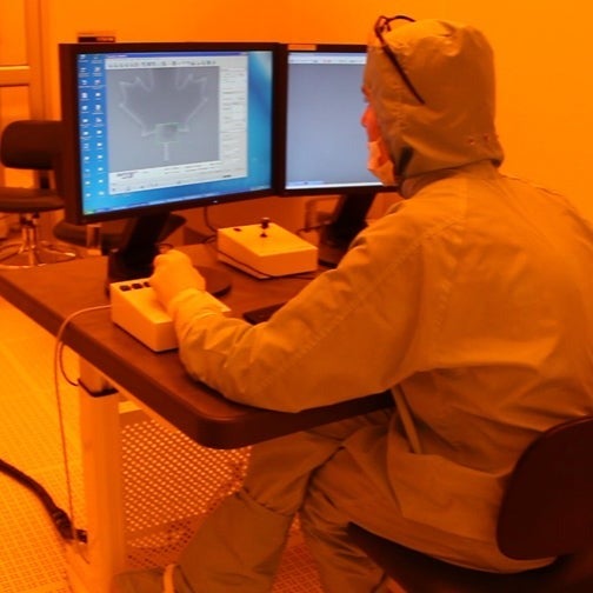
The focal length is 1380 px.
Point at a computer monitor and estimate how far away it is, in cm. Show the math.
Location: (165, 134)
Edges: (66, 198), (275, 61)
Size in the image = √((275 - 66)² + (198 - 61)²) = 250 px
Physical size ≈ 52.0 cm
Distance from the camera = focal length × physical size / size in the image = 1380 × 52.0 / 250 = 287.0 cm
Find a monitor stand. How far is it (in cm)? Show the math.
Location: (146, 252)
Edges: (111, 250), (230, 278)
Size in the image = √((230 - 111)² + (278 - 250)²) = 122 px
Physical size ≈ 26.1 cm
Distance from the camera = focal length × physical size / size in the image = 1380 × 26.1 / 122 = 295.2 cm
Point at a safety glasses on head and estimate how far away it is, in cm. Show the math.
Location: (390, 52)
Edges: (381, 15), (421, 104)
Size in the image = √((421 - 381)² + (104 - 15)²) = 98 px
Physical size ≈ 17.8 cm
Distance from the camera = focal length × physical size / size in the image = 1380 × 17.8 / 98 = 250.7 cm
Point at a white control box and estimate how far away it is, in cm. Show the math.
Location: (145, 313)
Edges: (110, 295), (226, 312)
Size in the image = √((226 - 110)² + (312 - 295)²) = 117 px
Physical size ≈ 22.2 cm
Distance from the camera = focal length × physical size / size in the image = 1380 × 22.2 / 117 = 261.8 cm
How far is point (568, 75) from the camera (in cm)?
339.2
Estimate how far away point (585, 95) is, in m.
3.353
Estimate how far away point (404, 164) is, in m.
2.511
